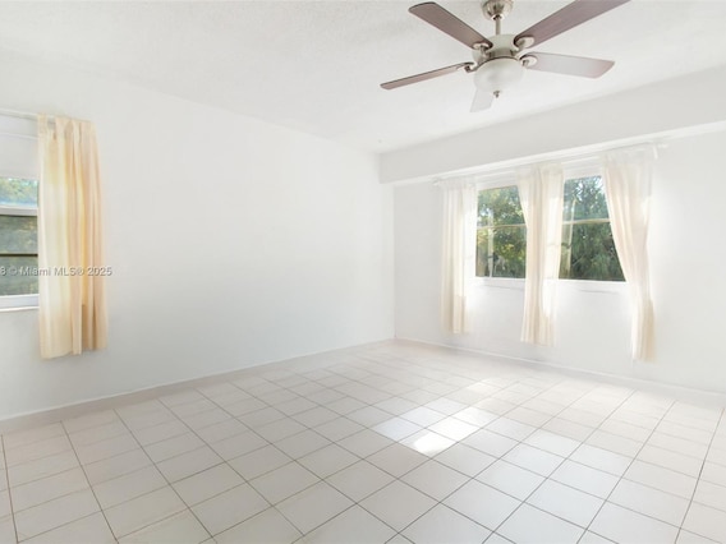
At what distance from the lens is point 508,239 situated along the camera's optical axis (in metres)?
4.57

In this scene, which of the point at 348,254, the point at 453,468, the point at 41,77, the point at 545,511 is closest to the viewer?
the point at 545,511

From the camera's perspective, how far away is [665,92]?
125 inches

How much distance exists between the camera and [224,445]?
2.55 metres

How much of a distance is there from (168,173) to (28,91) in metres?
1.06

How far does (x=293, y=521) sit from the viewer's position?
1.83 metres

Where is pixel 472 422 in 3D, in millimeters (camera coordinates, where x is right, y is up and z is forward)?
(863, -1188, 2918)

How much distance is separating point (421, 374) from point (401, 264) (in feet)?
6.39

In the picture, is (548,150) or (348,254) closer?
(548,150)

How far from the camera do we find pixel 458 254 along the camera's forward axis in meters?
4.80

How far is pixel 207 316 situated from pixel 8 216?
1695 millimetres

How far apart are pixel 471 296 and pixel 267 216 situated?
2721 mm

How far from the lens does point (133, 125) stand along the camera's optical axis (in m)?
3.19

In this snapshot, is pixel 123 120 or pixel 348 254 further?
pixel 348 254

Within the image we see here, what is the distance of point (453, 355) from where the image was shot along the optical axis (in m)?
4.85

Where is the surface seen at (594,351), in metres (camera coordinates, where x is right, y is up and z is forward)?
(2.41, -0.83, 3.87)

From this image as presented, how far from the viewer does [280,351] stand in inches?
167

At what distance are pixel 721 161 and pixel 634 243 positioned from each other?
2.93ft

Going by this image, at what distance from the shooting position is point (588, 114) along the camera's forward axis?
11.7 ft

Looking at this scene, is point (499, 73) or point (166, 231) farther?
point (166, 231)

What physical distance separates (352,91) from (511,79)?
1579 millimetres

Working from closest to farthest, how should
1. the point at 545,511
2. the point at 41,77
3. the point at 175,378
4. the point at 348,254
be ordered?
the point at 545,511
the point at 41,77
the point at 175,378
the point at 348,254

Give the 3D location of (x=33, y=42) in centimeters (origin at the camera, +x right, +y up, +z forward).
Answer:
(-230, 160, 252)
